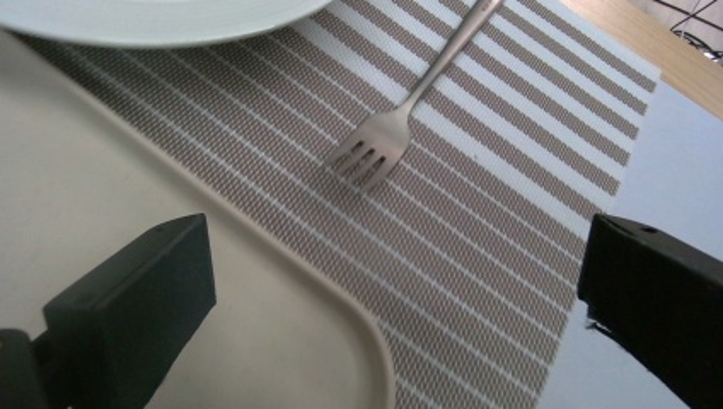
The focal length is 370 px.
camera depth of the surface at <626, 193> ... 8 inches
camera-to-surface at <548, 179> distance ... 7 inches
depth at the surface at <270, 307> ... 5 inches
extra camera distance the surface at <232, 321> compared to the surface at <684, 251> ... 2 inches
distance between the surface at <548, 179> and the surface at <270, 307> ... 6 inches
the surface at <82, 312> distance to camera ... 2 inches
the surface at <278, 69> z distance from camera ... 7 inches
